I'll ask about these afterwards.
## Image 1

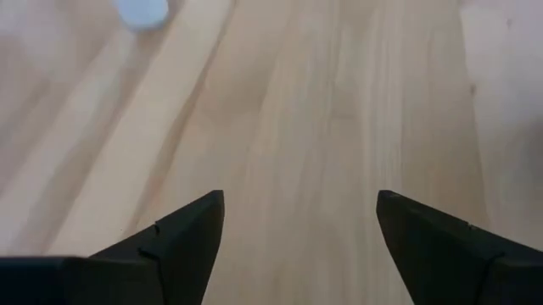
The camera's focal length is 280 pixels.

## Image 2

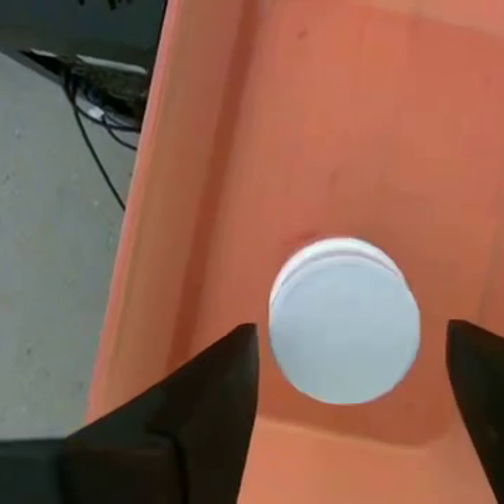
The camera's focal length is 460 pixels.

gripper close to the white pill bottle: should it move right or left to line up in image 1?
left
